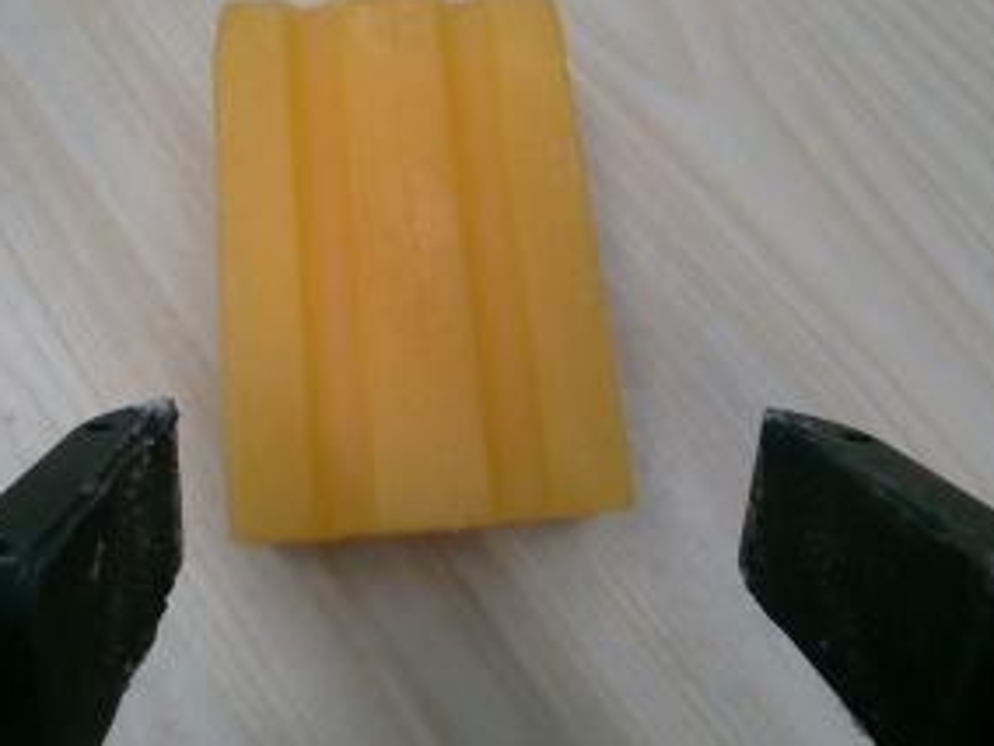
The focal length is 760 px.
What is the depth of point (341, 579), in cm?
15.8
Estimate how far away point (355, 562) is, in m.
0.16
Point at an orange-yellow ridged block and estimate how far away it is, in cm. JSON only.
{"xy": [421, 394], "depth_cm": 13.4}
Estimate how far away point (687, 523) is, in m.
0.16
